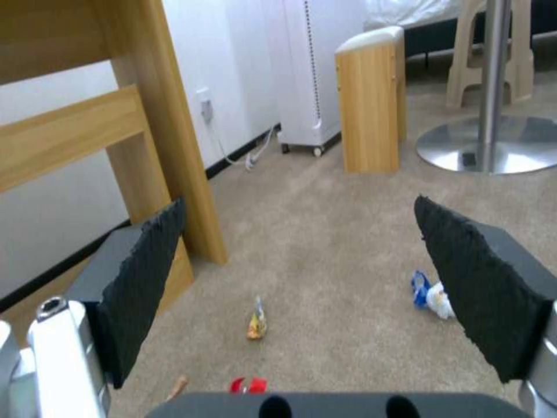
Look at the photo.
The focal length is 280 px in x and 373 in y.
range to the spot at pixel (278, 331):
2.4 feet.
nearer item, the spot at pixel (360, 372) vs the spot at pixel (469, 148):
The spot at pixel (360, 372).
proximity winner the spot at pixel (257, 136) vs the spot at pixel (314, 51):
The spot at pixel (314, 51).
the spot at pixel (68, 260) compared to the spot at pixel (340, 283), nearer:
The spot at pixel (340, 283).
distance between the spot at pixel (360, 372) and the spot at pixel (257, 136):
5.4 feet.
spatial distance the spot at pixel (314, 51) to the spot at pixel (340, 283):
3.3 feet.
